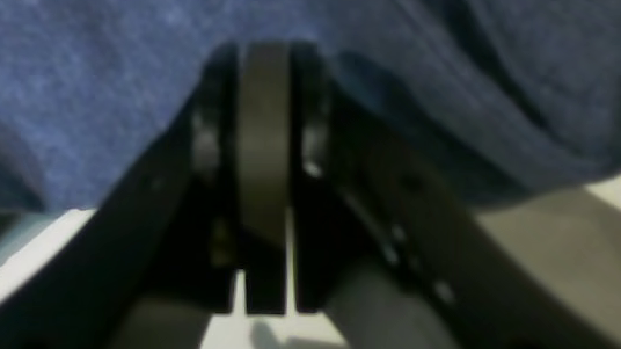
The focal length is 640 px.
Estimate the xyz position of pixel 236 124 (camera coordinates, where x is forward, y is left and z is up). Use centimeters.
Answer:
(9.2, 1.1, 0.7)

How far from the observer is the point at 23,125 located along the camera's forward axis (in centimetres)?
15.9

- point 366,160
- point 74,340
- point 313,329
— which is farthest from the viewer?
point 313,329

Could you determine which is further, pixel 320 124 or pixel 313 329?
pixel 313 329

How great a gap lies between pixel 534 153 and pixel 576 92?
0.014 metres

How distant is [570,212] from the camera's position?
0.412ft

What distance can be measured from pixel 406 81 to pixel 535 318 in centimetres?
6.7

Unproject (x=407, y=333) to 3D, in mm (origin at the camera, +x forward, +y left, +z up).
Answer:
(73, -11, -18)

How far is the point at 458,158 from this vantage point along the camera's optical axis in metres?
0.125

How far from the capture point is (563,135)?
11.6cm

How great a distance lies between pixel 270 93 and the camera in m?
0.092

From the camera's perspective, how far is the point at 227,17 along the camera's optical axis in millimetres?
134

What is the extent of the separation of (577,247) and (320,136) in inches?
2.68

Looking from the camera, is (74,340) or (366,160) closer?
(74,340)

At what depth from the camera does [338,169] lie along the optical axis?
0.287 ft

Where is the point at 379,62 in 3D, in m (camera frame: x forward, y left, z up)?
(0.123, -0.014, 0.022)

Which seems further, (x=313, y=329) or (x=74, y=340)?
(x=313, y=329)

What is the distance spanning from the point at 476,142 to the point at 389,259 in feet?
0.180

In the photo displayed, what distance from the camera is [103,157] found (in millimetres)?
155

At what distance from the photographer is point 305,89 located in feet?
0.311

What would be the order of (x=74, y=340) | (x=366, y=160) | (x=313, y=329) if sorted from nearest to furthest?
(x=74, y=340), (x=366, y=160), (x=313, y=329)

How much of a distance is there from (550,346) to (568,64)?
0.067m
